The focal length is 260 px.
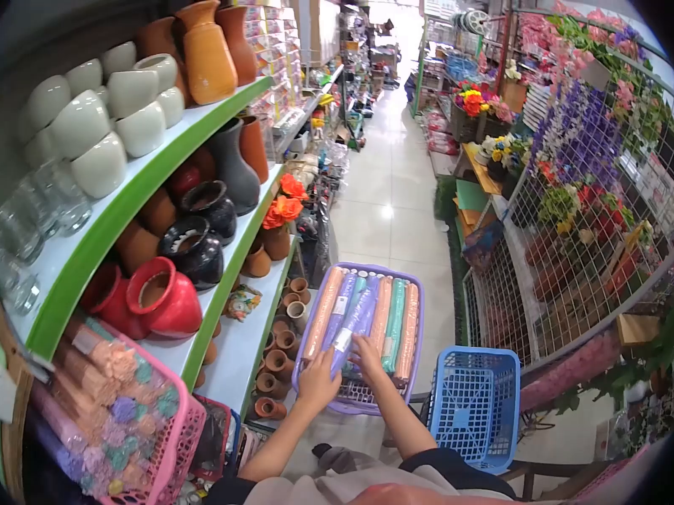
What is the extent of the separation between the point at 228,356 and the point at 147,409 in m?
0.56

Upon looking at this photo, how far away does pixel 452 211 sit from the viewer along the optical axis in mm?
1974

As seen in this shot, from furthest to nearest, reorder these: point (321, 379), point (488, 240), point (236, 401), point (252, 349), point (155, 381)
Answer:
point (488, 240) → point (252, 349) → point (236, 401) → point (321, 379) → point (155, 381)

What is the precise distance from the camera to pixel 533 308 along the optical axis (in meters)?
0.86

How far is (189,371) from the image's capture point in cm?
44.9

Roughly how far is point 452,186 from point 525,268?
1.22m

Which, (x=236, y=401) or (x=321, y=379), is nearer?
(x=321, y=379)

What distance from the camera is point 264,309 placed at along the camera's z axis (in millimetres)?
964

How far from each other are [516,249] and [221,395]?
1428mm

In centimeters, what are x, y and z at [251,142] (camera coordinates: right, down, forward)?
(-25.3, -33.2, 69.8)

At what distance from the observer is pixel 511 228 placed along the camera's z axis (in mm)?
1141

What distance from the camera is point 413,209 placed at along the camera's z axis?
7.334ft

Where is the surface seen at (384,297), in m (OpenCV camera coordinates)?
(0.148, 0.137, 0.778)

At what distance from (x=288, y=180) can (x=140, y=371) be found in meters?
0.77

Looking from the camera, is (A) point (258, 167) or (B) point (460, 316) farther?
(B) point (460, 316)

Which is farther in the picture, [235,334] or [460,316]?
[460,316]

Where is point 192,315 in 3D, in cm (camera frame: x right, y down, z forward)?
(-29.0, 12.8, 45.2)

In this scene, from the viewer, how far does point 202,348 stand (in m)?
0.49

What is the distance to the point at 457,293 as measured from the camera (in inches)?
67.20

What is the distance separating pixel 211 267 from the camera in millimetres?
527

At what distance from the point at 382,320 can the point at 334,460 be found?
81.6 centimetres

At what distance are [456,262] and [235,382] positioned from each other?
5.796ft

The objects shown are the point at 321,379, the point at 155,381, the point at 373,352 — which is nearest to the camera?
the point at 155,381
